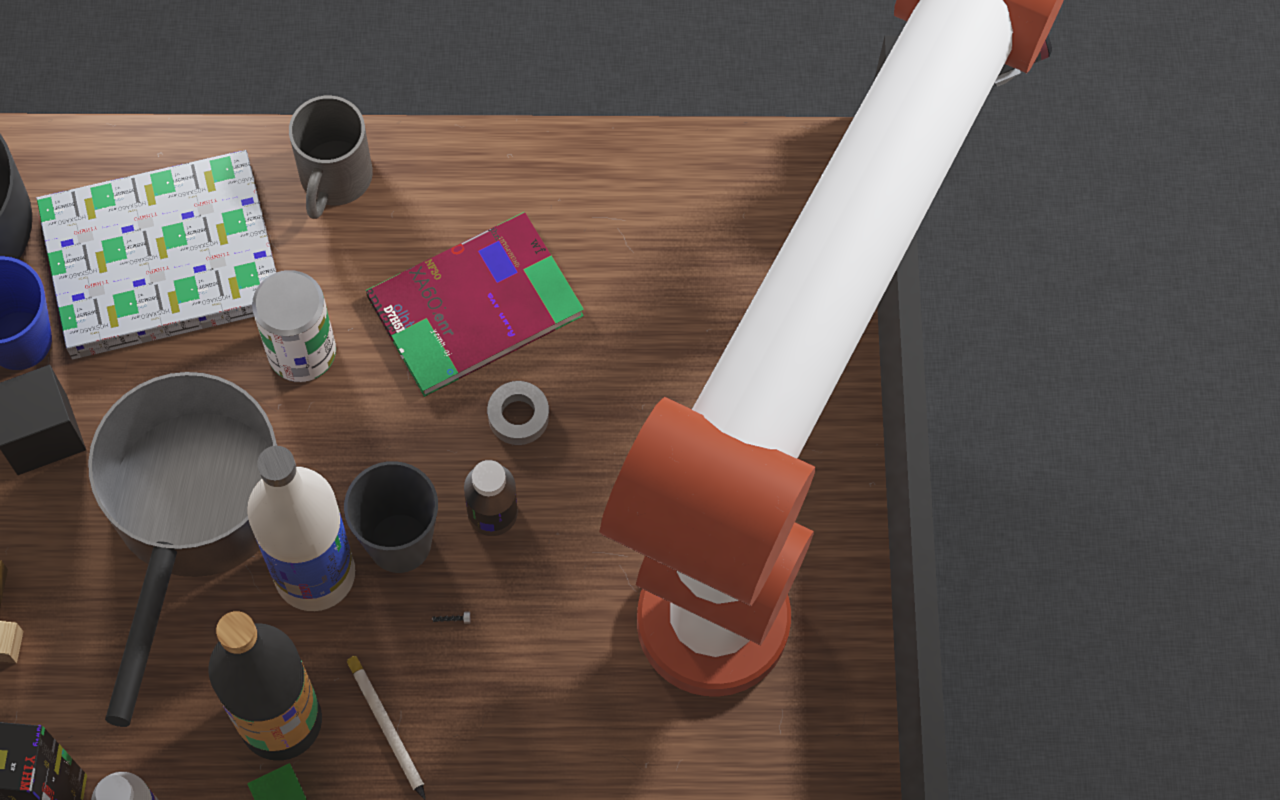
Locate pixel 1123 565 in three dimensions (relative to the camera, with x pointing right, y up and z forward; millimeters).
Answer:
(638, -219, 3107)

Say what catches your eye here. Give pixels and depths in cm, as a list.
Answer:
- pen (386, 726): 213.4 cm

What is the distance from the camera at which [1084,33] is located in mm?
3399

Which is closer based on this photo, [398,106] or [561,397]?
[561,397]

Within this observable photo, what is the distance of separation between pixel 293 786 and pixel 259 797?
0.031 m

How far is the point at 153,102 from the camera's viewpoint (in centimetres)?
332.2

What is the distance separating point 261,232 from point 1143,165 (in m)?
1.505

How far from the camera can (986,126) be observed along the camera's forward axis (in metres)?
3.340

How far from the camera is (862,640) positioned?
218.5cm

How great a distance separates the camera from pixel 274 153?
235.3 centimetres

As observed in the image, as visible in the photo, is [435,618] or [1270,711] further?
[1270,711]

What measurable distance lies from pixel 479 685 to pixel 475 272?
1.341 ft

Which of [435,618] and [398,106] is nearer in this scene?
[435,618]

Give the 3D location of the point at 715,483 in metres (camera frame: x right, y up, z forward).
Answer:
(0.051, -0.057, 1.600)

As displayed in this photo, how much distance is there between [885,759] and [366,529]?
522 millimetres

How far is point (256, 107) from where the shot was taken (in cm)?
332.3

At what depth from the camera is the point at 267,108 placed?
3.323m

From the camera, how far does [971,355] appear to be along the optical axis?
10.536 feet
